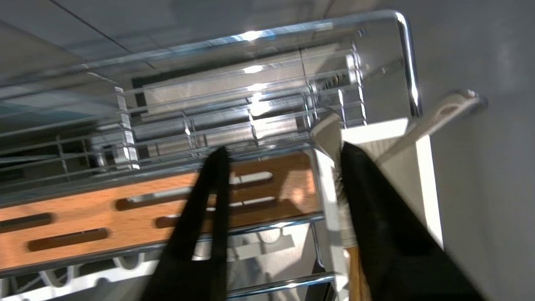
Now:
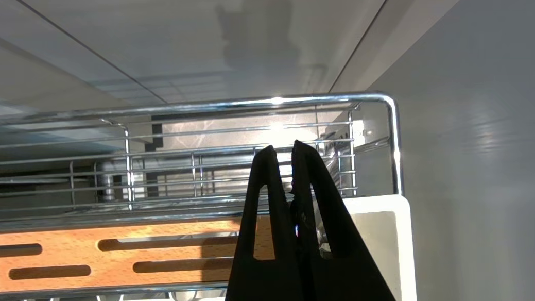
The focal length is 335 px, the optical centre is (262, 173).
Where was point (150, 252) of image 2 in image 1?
[169, 206]
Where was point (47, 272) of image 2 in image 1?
[65, 240]
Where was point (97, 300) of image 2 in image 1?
[116, 265]
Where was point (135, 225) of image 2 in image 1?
[150, 180]
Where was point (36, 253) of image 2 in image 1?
[50, 222]
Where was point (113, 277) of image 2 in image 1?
[134, 235]
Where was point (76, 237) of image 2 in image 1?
[89, 201]
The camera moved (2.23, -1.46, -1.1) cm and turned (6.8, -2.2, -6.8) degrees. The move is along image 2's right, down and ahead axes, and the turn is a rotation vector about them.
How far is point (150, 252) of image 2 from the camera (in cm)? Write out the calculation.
In image 1: (169, 206)
Lens distortion: small
Corrected for the turn = (169, 206) rotated by (-6.8, 2.2, 6.8) degrees = (176, 236)
Parallax in x = 176 - 150 = 26 px
Pixels from centre = 176 - 262 = -86 px
Depth = (focal length · move right - pixels from centre · move ahead) / parallax = (335 · 2.23 - (-86) · (-1.1)) / 26 = (747.05 - 94.6) / 26 = 652.45 / 26 = 25.1 cm
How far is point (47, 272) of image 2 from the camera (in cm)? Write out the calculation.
In image 1: (65, 240)
Lens distortion: small
Corrected for the turn = (65, 240) rotated by (-6.8, 2.2, 6.8) degrees = (68, 257)
Parallax in x = 68 - 47 = 21 px
Pixels from centre = 68 - 262 = -194 px
Depth = (focal length · move right - pixels from centre · move ahead) / parallax = (335 · 2.23 - (-194) · (-1.1)) / 21 = (747.05 - 213.4) / 21 = 533.65 / 21 = 25.4 cm
